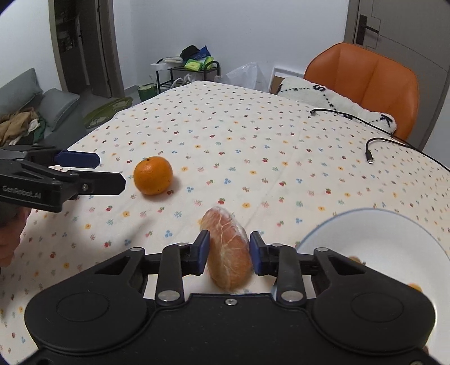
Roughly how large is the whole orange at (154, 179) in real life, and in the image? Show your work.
Physical span ≈ 4.0 cm
Edges: (148, 157), (158, 194)
Span in pixels = sqrt((158 - 148)^2 + (194 - 157)^2) = 38 px
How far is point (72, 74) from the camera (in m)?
2.49
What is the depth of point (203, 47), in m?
1.56
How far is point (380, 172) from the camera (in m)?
0.26
